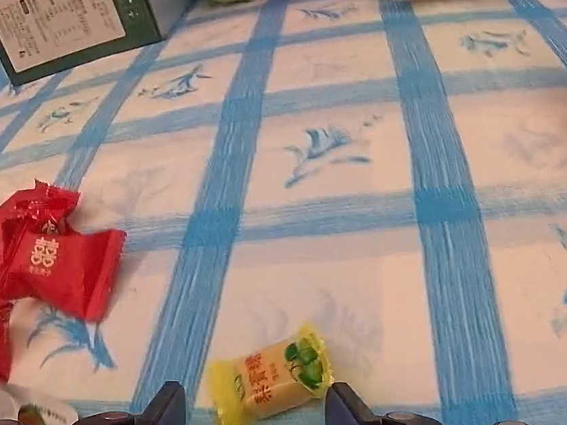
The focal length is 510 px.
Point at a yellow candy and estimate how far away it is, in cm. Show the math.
Position in the image: (273, 377)
Endpoints: (212, 403), (328, 357)
Size in the image = sqrt((328 - 212)^2 + (403 - 357)^2) = 125 px
True size: about 4.4 cm
Distance = focal length * true size / size in the image = 510 * 4.4 / 125 = 18.0 cm
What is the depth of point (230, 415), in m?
0.17
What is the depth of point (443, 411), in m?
0.16
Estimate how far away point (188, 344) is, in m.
0.20
